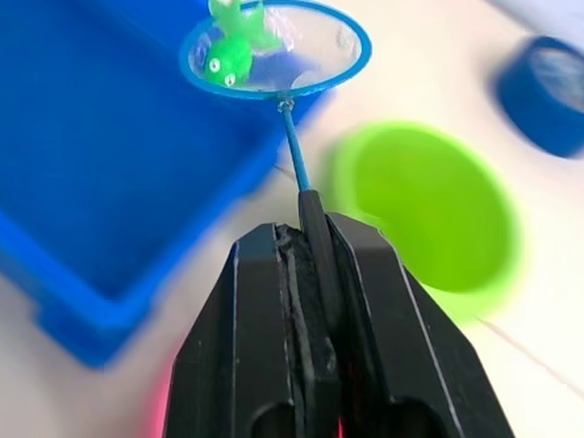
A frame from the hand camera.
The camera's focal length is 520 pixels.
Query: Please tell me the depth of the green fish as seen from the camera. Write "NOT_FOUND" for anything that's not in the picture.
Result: I'd estimate 0.205 m.
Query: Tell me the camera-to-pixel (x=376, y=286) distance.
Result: Roughly 0.069 m from the viewpoint.
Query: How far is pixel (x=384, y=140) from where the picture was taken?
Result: The depth is 0.301 m.
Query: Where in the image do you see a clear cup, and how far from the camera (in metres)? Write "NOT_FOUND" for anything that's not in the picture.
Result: NOT_FOUND
